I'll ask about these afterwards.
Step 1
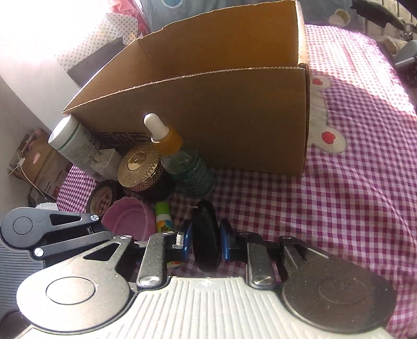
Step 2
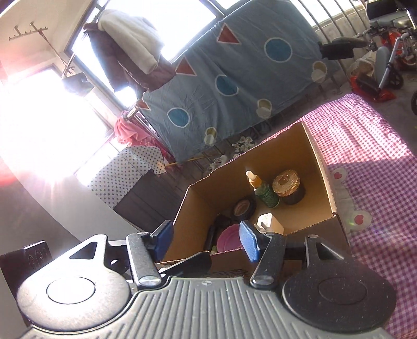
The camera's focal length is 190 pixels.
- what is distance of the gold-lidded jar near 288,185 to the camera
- 319 millimeters
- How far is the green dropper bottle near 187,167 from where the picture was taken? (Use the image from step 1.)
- 148 millimeters
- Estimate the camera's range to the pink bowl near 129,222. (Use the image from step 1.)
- 191 millimeters
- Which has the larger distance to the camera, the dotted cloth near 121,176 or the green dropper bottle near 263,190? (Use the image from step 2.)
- the dotted cloth
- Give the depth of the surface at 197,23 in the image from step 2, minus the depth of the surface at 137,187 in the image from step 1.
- 1100 millimeters
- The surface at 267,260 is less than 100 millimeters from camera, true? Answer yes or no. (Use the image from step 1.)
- yes
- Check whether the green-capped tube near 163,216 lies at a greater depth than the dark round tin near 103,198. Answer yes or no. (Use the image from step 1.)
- no
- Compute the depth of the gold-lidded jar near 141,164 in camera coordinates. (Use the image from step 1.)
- 178 millimeters
